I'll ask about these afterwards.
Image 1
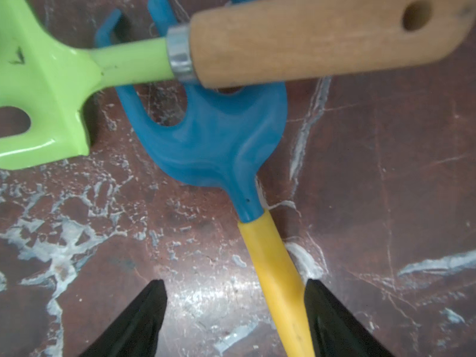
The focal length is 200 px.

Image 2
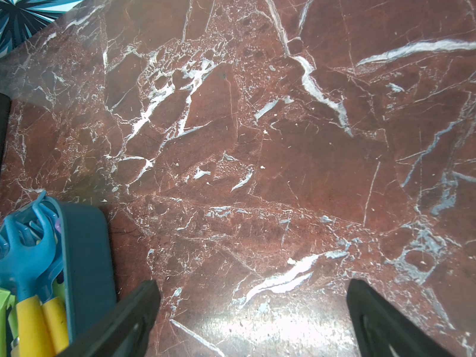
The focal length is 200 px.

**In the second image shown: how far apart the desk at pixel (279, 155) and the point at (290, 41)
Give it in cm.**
13.3 cm

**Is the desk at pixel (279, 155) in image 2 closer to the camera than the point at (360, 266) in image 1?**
nope

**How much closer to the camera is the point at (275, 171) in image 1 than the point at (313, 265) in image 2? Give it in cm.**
9.0 cm

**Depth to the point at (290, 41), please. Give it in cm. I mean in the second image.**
23.9 cm

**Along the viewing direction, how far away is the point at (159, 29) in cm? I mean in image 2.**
33.6 cm

